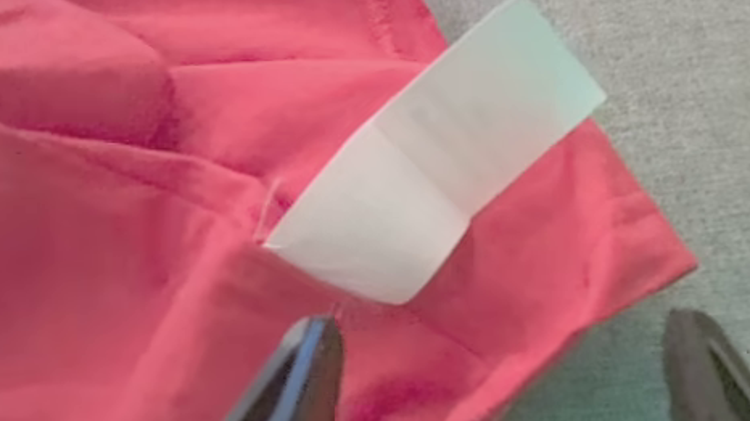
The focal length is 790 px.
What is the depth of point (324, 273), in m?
0.13
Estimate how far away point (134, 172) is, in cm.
16.2
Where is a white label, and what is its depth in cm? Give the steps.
Location: (425, 166)
Edge pixels: (320, 280), (559, 35)
Apparent span = √((559 − 320)² + (280 − 35)²) = 342 px
Physical span ≈ 5.8 cm
Depth = focal length × physical span ÷ apparent span = 790 × 5.8 ÷ 342 = 13.4 cm
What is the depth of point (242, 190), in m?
0.15
